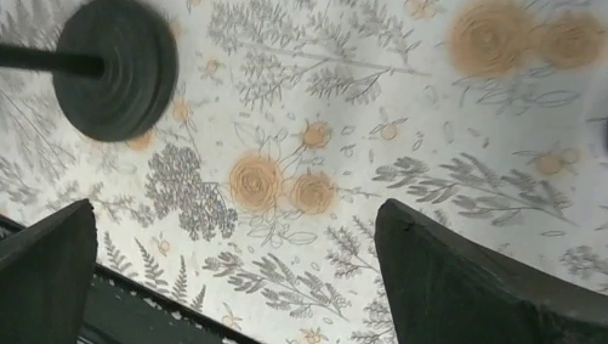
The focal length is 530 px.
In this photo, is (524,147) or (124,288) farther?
(124,288)

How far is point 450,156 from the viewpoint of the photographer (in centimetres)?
32.5

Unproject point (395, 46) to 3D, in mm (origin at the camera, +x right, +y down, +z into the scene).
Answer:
(55, -77, 329)

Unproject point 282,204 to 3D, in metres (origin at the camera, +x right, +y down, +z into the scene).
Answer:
(-0.016, 0.022, 0.361)

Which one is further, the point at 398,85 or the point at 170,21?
the point at 170,21

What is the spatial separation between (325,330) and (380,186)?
0.104 meters

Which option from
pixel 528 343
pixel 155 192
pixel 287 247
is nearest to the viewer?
pixel 528 343

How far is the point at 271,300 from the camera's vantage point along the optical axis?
0.371 metres

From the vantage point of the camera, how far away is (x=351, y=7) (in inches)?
13.17

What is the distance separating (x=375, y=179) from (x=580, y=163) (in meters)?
0.111

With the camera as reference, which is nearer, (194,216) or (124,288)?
(194,216)

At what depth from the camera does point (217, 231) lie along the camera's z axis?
1.242 feet

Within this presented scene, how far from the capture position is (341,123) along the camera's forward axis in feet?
1.126

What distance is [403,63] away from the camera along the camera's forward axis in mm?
328

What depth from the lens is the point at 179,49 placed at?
0.375 metres

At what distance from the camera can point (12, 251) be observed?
0.098m

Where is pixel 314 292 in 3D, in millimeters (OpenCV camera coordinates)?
(6, 80, 360)

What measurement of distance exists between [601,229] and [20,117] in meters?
0.433

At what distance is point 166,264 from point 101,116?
0.407 feet

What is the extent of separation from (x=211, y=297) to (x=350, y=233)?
11.6 cm

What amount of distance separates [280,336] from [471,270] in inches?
11.55

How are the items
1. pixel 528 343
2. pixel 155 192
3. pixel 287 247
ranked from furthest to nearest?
pixel 155 192 > pixel 287 247 > pixel 528 343

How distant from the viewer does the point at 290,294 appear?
366 mm
